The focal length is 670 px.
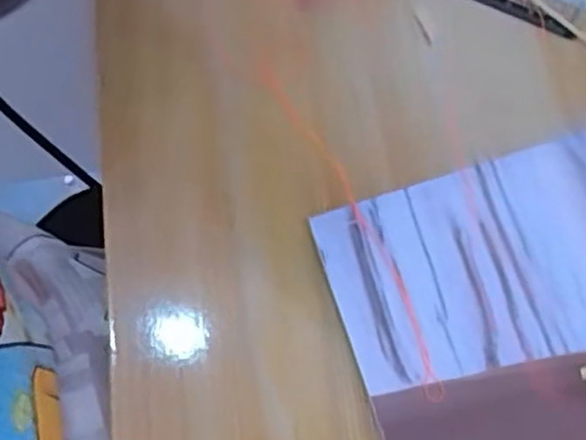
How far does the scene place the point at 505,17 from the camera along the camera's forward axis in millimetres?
285

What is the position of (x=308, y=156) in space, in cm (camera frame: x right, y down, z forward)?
(0.7, -2.4, 26.9)

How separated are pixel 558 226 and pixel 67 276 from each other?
7.67 inches

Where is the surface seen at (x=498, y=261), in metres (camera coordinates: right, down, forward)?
(0.073, 0.015, 0.230)

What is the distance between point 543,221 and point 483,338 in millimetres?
49

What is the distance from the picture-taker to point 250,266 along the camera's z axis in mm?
254

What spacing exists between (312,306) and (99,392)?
8.5 centimetres

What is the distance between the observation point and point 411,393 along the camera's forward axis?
0.700 feet

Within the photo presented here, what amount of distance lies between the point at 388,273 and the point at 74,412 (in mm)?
123

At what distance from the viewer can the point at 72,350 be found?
26.4 cm

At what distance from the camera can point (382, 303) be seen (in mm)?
228

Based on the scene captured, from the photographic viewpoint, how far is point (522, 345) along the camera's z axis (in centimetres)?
21.7

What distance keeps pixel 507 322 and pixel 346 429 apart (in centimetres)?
6.6

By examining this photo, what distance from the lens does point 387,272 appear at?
9.12 inches

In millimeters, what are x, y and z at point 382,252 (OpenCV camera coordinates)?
(32, 12, 234)

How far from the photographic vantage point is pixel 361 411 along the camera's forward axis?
21.5cm

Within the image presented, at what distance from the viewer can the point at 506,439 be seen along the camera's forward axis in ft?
0.664
